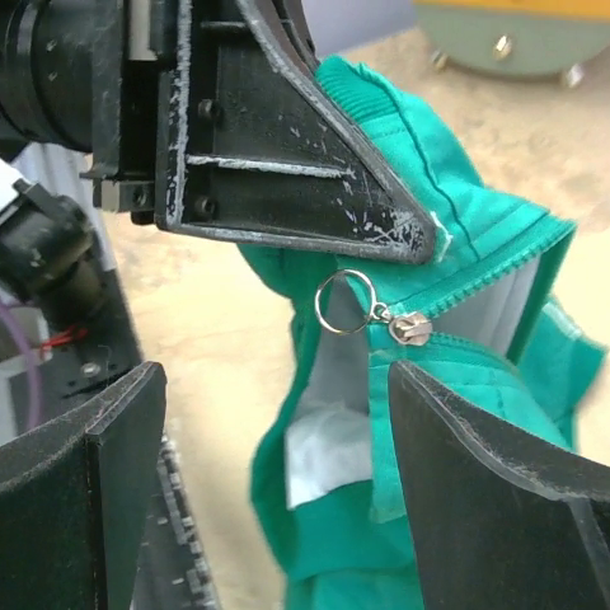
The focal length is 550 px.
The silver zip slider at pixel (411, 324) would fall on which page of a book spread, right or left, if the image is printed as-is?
right

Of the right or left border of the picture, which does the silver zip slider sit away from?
left

